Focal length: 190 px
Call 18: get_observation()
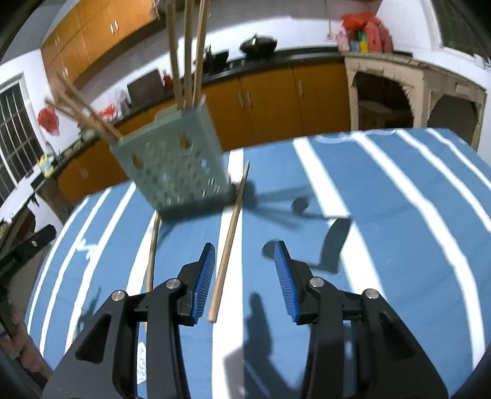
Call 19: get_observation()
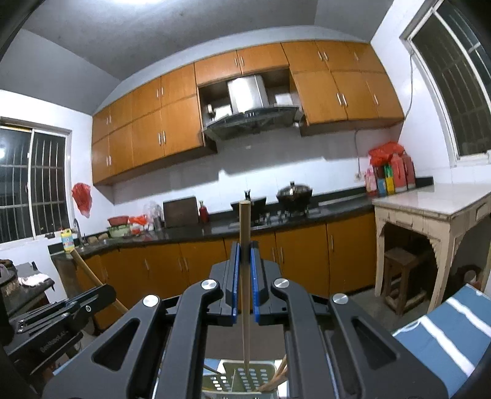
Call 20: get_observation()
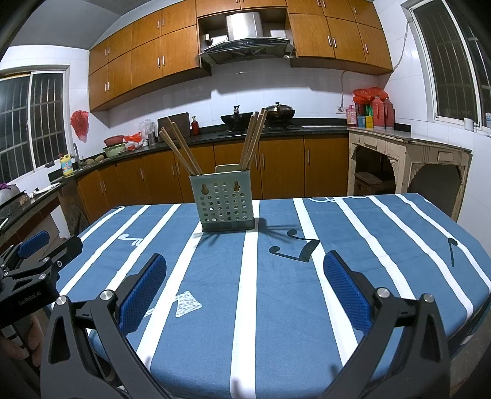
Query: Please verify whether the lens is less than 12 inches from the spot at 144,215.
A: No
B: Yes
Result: A
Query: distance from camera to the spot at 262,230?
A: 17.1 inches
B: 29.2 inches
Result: A
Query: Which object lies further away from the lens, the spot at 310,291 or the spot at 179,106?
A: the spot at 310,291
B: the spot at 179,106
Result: B
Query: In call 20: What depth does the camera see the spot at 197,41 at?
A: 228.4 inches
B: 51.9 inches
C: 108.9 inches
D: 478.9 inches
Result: B
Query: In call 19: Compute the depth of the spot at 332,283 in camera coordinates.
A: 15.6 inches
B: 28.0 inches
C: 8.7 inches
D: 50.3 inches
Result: D
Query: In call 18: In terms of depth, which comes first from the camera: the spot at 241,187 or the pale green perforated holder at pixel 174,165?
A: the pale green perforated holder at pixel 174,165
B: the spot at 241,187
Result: A
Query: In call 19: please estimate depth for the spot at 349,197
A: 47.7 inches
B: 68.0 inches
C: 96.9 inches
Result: B
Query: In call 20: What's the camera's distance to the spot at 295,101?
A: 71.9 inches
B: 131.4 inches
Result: A
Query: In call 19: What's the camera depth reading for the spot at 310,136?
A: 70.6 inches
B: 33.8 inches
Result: A
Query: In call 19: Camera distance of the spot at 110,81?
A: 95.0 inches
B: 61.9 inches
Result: B
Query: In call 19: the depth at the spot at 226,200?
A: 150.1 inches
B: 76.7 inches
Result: B
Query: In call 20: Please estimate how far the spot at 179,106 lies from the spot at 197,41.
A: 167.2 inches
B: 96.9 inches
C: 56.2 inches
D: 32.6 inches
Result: D
